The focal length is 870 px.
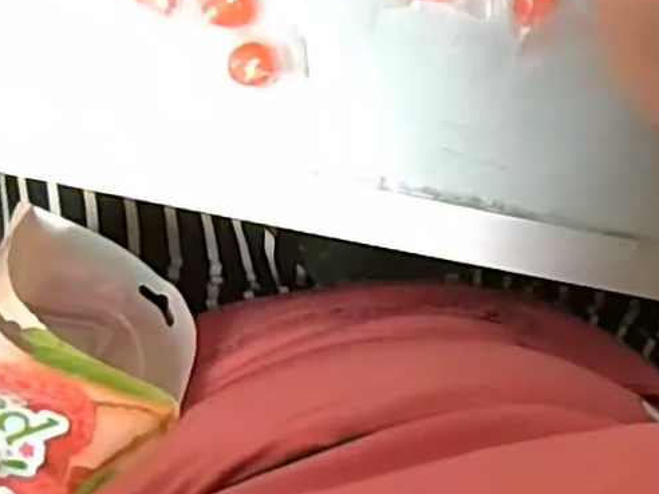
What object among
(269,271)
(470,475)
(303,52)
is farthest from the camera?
(269,271)

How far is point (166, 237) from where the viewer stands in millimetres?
495

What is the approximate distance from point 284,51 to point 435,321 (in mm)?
135

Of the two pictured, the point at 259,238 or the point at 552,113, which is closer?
the point at 552,113

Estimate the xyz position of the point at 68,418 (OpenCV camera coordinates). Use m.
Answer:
(-0.105, 0.069, 0.377)

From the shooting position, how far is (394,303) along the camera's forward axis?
15.95 inches

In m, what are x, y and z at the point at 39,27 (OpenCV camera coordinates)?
(-0.123, -0.094, 0.382)

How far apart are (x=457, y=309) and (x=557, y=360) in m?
0.059

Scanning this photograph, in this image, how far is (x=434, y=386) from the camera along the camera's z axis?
0.321 metres

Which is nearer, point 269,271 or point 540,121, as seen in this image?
point 540,121

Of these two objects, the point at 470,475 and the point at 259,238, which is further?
the point at 259,238

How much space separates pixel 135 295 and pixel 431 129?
0.154m

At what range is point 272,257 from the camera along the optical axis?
1.758ft

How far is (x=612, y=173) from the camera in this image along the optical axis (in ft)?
1.227

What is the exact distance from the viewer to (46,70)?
382mm

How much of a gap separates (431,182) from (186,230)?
0.174 meters

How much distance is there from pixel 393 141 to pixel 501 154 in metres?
0.049

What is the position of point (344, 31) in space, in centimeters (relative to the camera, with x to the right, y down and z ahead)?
(0.7, -9.4, 37.4)

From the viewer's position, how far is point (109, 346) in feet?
1.420

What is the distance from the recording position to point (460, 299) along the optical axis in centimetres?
41.4

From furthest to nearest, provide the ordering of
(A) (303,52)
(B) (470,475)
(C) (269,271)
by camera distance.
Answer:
(C) (269,271), (A) (303,52), (B) (470,475)

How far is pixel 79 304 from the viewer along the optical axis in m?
0.415
